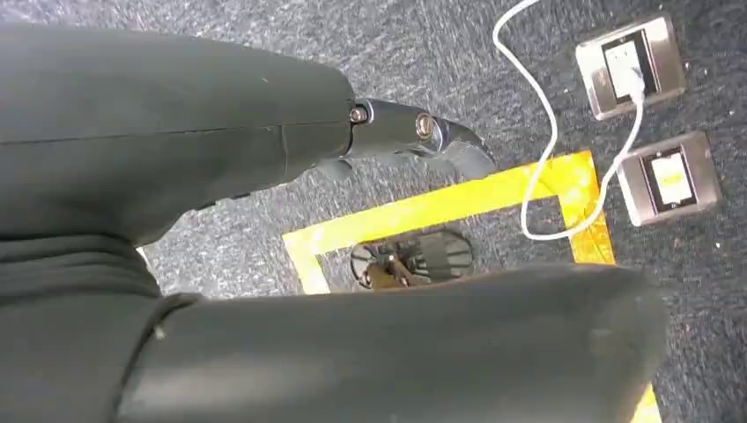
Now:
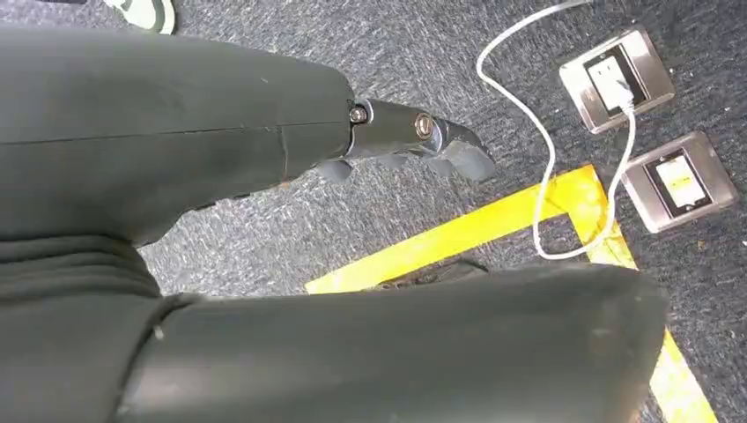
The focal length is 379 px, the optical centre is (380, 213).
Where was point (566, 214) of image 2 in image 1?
[556, 196]
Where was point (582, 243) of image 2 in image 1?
[566, 227]
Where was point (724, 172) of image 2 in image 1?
[714, 174]
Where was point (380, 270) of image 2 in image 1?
[362, 229]
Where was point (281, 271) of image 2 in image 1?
[259, 220]
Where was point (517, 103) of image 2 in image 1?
[527, 77]
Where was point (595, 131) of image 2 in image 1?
[599, 117]
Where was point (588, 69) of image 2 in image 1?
[606, 51]
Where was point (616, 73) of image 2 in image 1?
[632, 60]
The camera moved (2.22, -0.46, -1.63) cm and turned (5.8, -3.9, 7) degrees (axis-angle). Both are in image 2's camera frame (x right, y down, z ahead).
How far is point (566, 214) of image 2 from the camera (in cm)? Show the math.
In image 1: (556, 196)
Lens distortion: small
Corrected for the turn = (556, 196) rotated by (-5.8, 3.9, -7) degrees = (587, 211)
Parallax in x = 587 - 566 = 21 px
Pixels from centre = 587 - 380 = 207 px
Depth = (focal length * move right - pixels from centre * move ahead) / parallax = (379 * 2.22 - 207 * (-1.63)) / 21 = (841.38 - (-337.41)) / 21 = 1178.79 / 21 = 56.1 cm
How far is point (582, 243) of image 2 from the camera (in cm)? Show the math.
In image 1: (566, 227)
Lens distortion: small
Corrected for the turn = (566, 227) rotated by (-5.8, 3.9, -7) degrees = (603, 241)
Parallax in x = 603 - 582 = 21 px
Pixels from centre = 603 - 380 = 223 px
Depth = (focal length * move right - pixels from centre * move ahead) / parallax = (379 * 2.22 - 223 * (-1.63)) / 21 = (841.38 - (-363.49)) / 21 = 1204.87 / 21 = 57.4 cm
